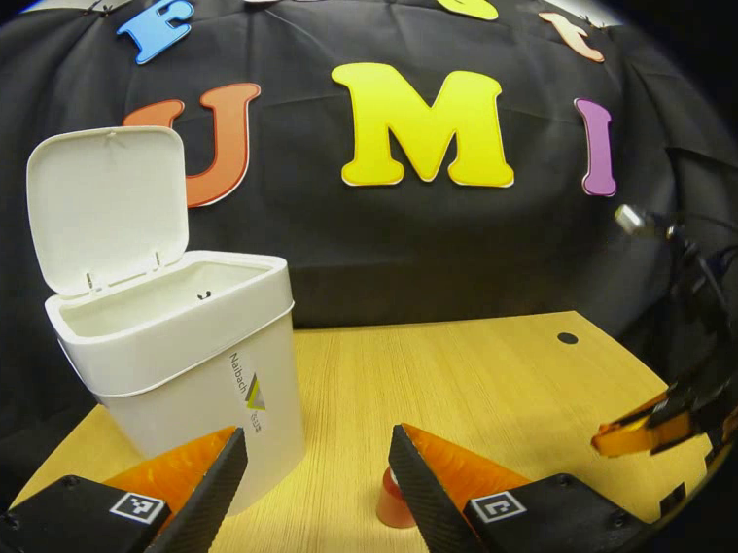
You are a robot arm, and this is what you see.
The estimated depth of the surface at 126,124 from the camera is 43.8cm.
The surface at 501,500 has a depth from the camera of 6.2cm.
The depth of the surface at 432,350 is 58.9cm.
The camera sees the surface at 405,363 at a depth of 54.5cm.
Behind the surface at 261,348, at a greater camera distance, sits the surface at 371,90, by 25.6cm.
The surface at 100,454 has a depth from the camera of 25.1cm.
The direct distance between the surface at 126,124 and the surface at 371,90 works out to 51.3cm.
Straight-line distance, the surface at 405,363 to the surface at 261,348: 37.4cm.
